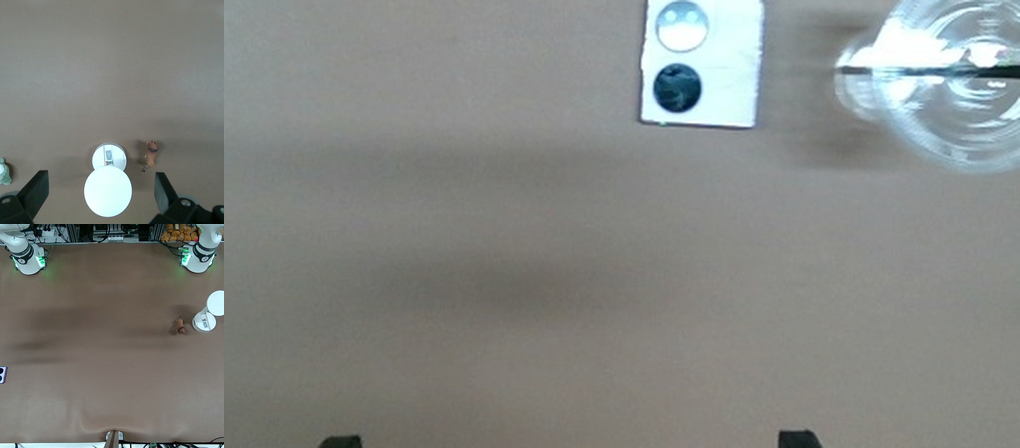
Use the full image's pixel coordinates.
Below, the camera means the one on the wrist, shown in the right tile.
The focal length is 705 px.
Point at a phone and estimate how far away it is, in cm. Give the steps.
Location: (701, 59)
Edges: (642, 56), (761, 63)
Size in pixels = √((761 − 642)² + (63 − 56)²) = 119 px
Physical size ≈ 7.9 cm
Distance from the camera = focal length × physical size / size in pixels = 705 × 7.9 / 119 = 46.8 cm
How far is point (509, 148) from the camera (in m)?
0.48
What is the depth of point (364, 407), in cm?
50.8
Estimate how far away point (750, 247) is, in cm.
48.3
